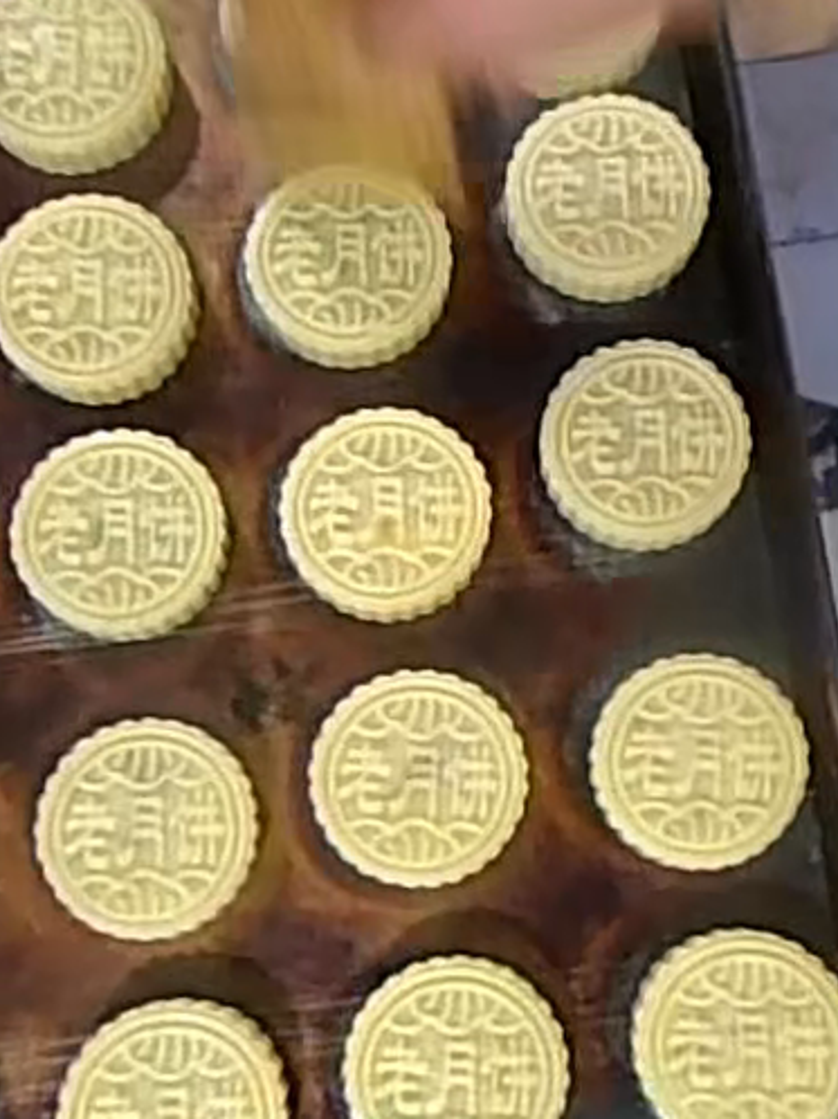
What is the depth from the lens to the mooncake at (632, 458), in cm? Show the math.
Opposite edges: (538, 444), (752, 444)
Actual span across the view ≈ 7.5 cm
Span in the image = 752 - 538 = 214 px
Focal length ≈ 1500 px
Distance = focal length · actual span / span in the image = 1500 · 7.5 / 214 = 52.6 cm
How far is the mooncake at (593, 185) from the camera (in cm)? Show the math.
Opposite edges: (498, 206), (710, 206)
Actual span across the view ≈ 7.6 cm
Span in the image = 710 - 498 = 212 px
Distance = focal length · actual span / span in the image = 1500 · 7.6 / 212 = 53.8 cm
